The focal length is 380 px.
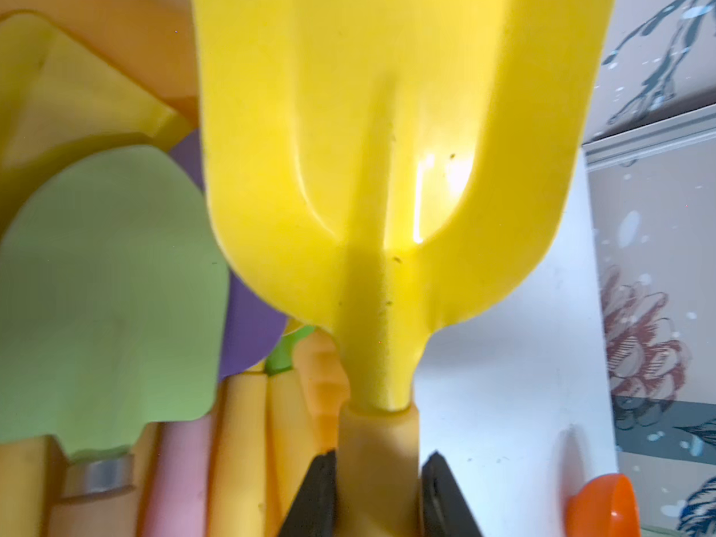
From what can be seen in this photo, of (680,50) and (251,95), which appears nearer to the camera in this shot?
(251,95)

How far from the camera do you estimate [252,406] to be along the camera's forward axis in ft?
0.583

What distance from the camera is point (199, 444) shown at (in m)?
0.160

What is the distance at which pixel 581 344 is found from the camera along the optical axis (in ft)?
1.776

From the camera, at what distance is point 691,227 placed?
1.998 feet

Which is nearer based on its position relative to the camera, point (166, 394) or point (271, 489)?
point (166, 394)

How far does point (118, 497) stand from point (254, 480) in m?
0.056

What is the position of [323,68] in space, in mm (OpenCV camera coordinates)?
(-7, -39, 79)

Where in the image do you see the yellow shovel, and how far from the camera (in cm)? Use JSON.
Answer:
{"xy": [389, 124], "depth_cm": 8.6}

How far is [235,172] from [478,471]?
32.5cm

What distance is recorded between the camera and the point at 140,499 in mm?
149

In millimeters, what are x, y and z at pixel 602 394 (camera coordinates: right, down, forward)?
(378, 182, 580)

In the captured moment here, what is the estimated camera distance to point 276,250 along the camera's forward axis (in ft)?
0.287

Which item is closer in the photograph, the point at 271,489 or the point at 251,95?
the point at 251,95

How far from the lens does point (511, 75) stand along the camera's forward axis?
0.085m

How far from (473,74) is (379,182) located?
0.104 ft

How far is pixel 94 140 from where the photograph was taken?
0.138 metres

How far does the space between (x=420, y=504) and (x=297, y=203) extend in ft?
0.216
